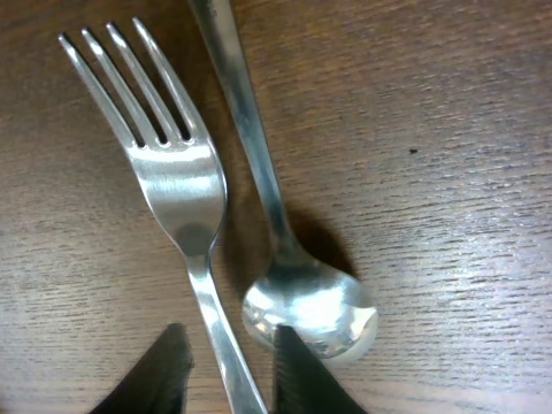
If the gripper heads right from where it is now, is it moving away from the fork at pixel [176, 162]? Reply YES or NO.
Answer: YES
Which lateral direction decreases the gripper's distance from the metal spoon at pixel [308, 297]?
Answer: right
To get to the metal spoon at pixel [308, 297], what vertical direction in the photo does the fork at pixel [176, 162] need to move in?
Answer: down
